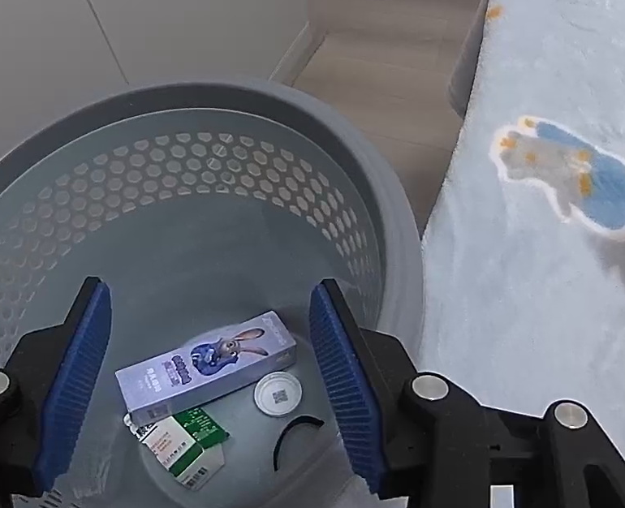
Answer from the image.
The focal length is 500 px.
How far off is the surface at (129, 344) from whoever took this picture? 40.0 centimeters.
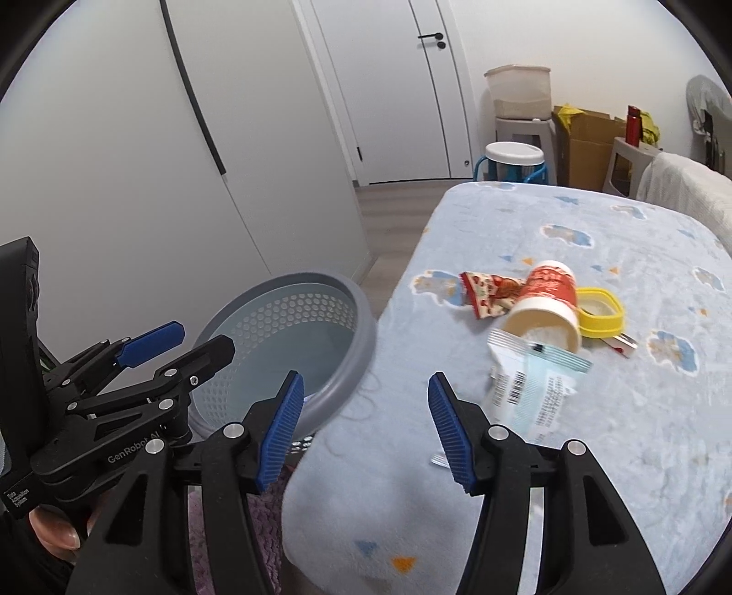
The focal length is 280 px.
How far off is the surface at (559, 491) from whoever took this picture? 5.0 centimeters.
